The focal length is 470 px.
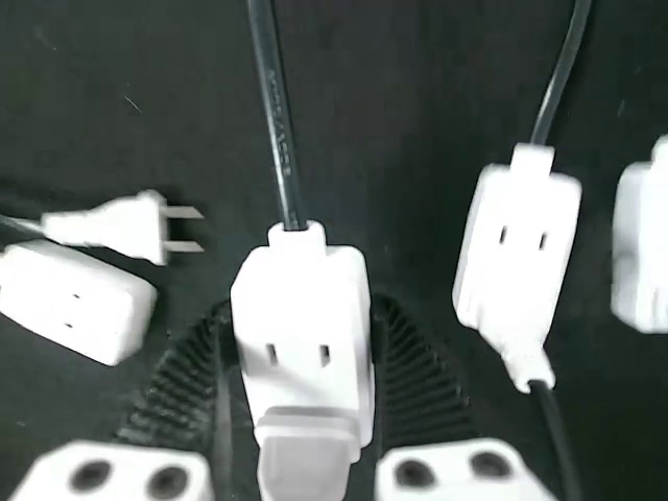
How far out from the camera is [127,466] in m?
0.07

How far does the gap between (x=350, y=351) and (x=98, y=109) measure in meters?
0.13

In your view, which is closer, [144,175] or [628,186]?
[628,186]

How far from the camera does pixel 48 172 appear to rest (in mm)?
177

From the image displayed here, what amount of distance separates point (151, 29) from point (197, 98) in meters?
0.03

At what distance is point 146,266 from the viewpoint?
0.18 meters

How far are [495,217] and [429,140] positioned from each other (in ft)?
0.11

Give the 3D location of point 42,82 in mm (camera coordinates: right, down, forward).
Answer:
(-102, -57, 169)

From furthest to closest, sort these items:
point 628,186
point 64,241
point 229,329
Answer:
1. point 64,241
2. point 628,186
3. point 229,329

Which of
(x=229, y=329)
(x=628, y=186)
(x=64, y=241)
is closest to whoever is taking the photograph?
(x=229, y=329)

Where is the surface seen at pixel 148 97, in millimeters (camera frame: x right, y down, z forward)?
(-62, -51, 165)

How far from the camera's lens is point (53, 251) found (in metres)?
0.17

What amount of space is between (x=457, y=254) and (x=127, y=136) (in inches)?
4.85

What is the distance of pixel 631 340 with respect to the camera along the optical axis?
16.2 centimetres

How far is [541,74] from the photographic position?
14.6 cm

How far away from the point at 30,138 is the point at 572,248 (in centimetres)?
19.5

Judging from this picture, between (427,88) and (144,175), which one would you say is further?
(144,175)

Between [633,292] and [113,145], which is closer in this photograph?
[633,292]

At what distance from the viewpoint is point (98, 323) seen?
16.4 cm

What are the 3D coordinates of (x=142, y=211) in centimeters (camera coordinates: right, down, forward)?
(-6.4, -1.1, 16.3)

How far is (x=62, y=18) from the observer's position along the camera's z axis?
0.536 ft

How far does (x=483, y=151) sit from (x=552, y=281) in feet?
0.15

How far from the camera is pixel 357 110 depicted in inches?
6.16
